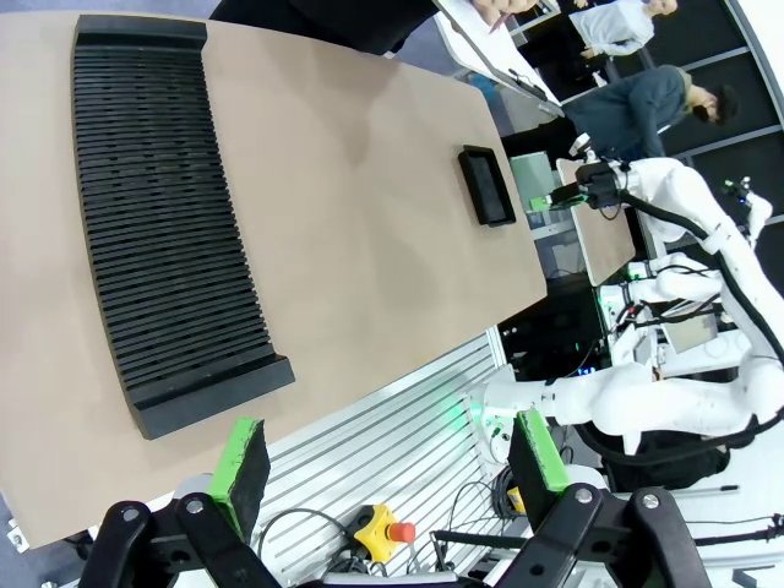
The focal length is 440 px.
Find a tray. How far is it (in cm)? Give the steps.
Location: (486, 184)
Edges: (472, 146), (498, 224)
Span in the image = √((498 - 472)² + (224 - 146)²) = 82 px
Actual span ≈ 18.8 cm
Depth = focal length × actual span / span in the image = 440 × 18.8 / 82 = 100.9 cm
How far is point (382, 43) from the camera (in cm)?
76.7
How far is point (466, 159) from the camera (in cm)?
92.5
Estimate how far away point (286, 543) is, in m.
0.62
